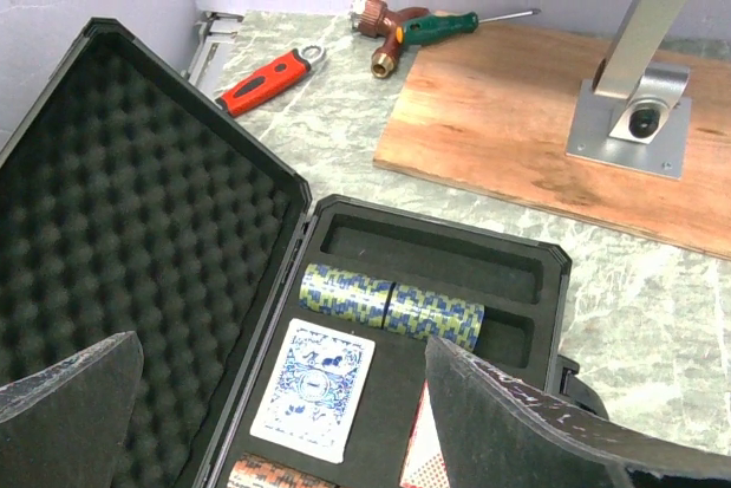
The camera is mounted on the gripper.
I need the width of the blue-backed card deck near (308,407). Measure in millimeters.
65 mm

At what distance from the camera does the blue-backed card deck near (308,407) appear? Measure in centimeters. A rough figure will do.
36 cm

